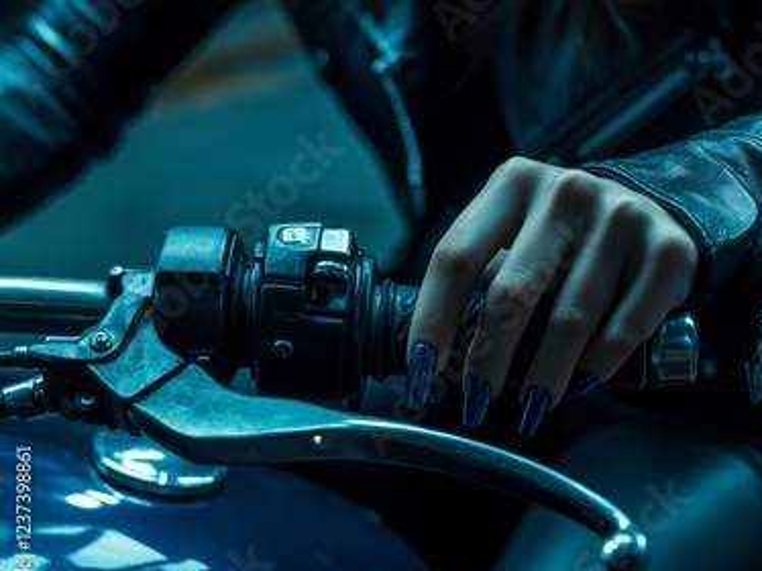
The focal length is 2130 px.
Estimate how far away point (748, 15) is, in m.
0.93
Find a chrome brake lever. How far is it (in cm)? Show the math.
Position in the image: (282, 425)
Opposite edges: (25, 351), (642, 535)
Size in pixels = √((642 - 25)² + (535 - 351)²) = 644 px
Physical size ≈ 17.8 cm
Distance = focal length · physical size / size in pixels = 2130 · 17.8 / 644 = 58.9 cm
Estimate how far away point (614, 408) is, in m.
0.93
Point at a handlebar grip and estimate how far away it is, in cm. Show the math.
Position in the image: (636, 372)
Opposite edges: (375, 319), (697, 359)
Size in pixels = √((697 - 375)² + (359 - 319)²) = 324 px
Physical size ≈ 9.3 cm
Distance = focal length · physical size / size in pixels = 2130 · 9.3 / 324 = 61.1 cm
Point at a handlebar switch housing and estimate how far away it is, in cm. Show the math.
Position in the image: (308, 313)
Opposite edges: (308, 223), (308, 398)
Size in pixels = 398 - 223 = 175 px
Physical size ≈ 4.9 cm
Distance = focal length · physical size / size in pixels = 2130 · 4.9 / 175 = 59.6 cm
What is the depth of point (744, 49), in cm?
93.4
